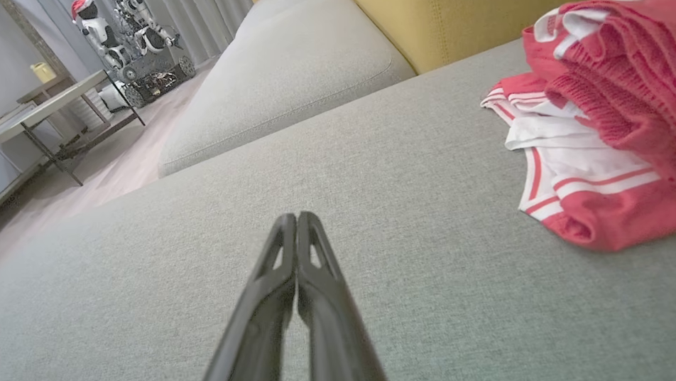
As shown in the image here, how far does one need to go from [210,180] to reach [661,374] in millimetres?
407

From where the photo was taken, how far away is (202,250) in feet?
1.010

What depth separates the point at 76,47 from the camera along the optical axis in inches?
133.81

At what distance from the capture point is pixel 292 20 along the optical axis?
3.831ft

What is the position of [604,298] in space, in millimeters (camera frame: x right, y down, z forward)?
(128, 52, 181)

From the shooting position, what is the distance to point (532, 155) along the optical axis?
26.0 centimetres

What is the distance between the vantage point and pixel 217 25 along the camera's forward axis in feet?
11.398

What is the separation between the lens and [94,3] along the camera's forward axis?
304.0 centimetres

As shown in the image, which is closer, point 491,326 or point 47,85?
point 491,326

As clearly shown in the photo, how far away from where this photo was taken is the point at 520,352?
0.175 m

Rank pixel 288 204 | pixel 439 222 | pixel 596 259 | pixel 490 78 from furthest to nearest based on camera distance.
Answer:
pixel 490 78 > pixel 288 204 > pixel 439 222 > pixel 596 259

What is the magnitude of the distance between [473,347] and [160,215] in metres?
0.353

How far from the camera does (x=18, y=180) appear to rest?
206.7cm

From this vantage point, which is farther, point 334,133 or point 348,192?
point 334,133

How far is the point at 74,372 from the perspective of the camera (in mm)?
253

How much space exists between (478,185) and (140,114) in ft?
10.496

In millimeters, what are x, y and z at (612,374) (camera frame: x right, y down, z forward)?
(117, 79, 158)

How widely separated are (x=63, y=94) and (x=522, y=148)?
8.118 ft

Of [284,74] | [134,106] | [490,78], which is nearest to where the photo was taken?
[490,78]

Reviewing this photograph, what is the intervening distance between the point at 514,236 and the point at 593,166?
0.217ft

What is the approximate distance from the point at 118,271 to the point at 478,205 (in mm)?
339

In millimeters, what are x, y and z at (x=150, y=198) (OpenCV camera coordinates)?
(-260, 11, 457)

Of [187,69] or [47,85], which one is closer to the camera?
[47,85]
